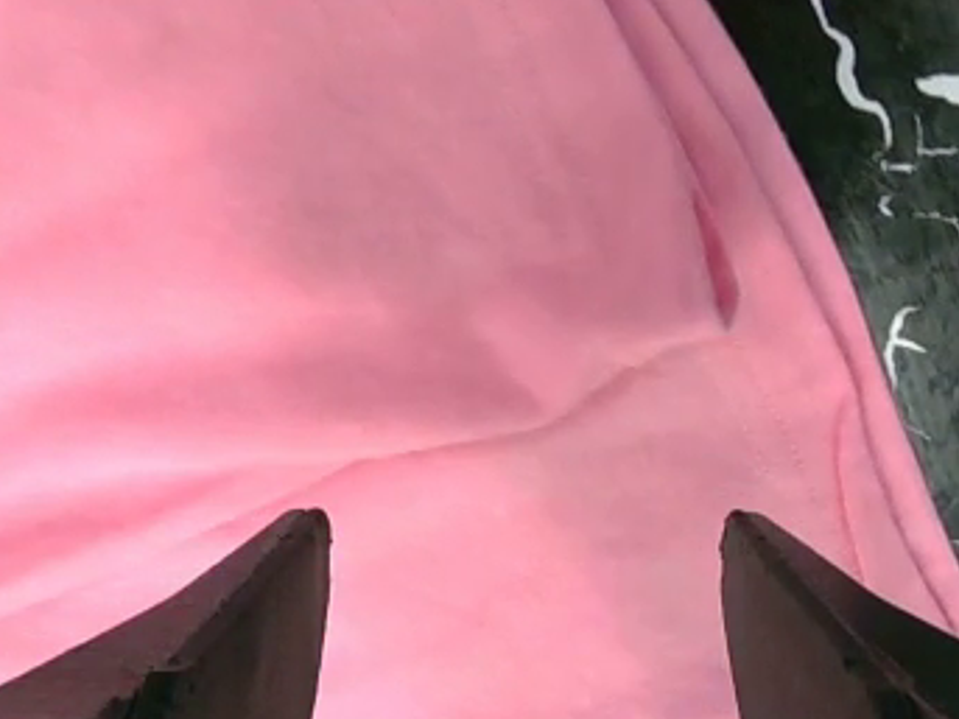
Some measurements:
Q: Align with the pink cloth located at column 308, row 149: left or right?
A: Left.
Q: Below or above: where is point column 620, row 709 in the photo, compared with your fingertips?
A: Below.
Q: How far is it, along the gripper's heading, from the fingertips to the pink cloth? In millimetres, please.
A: 73 millimeters.
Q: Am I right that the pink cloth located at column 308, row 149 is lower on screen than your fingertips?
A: No.
